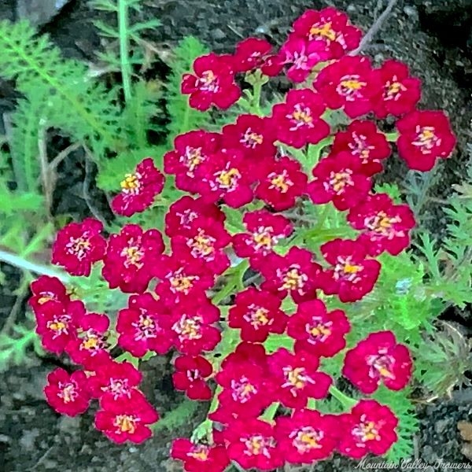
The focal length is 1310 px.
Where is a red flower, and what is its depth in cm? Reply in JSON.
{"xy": [328, 30], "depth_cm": 17.4}
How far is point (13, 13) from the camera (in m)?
0.244
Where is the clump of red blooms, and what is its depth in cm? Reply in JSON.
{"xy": [266, 253], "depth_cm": 16.5}
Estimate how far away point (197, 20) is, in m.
0.243
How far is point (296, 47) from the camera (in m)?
0.174
